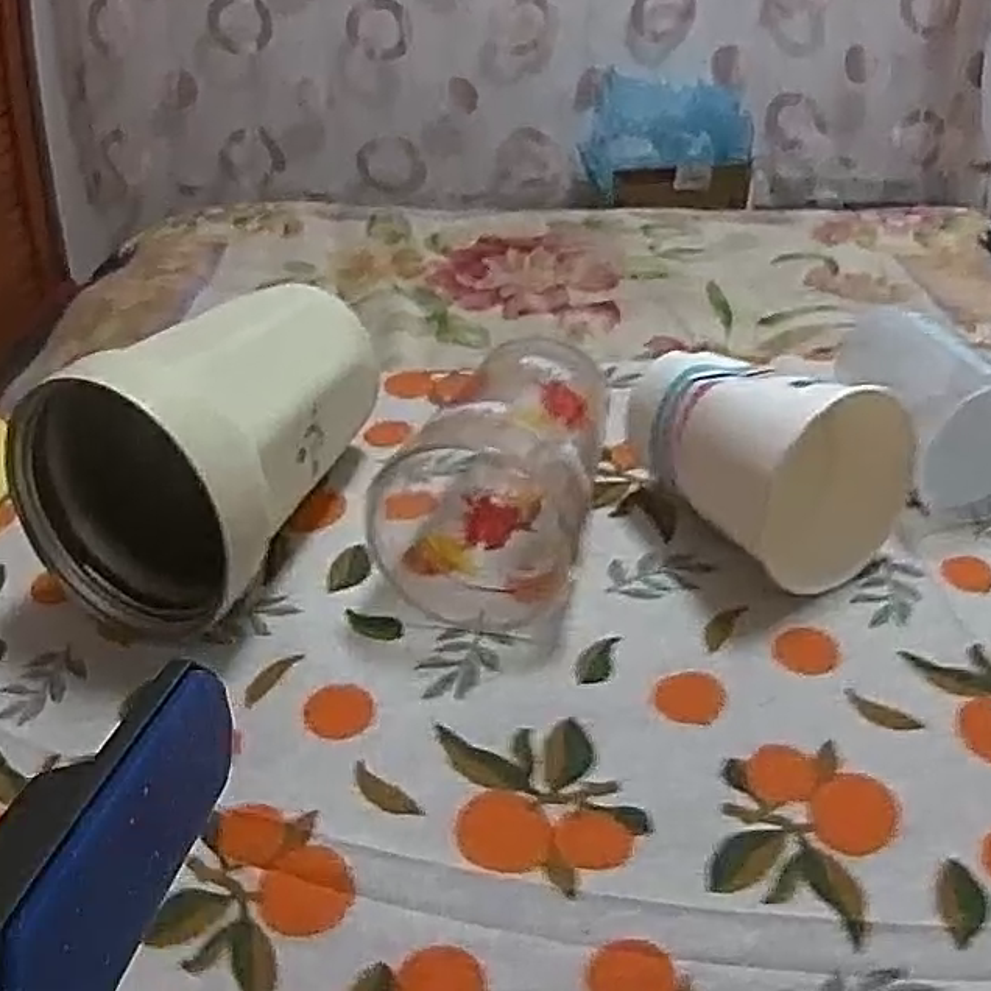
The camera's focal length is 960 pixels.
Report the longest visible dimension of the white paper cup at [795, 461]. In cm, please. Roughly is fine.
9
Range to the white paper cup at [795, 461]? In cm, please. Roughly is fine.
28
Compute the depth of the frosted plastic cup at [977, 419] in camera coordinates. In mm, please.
329
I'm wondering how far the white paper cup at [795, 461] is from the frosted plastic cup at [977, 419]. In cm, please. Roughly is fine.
9
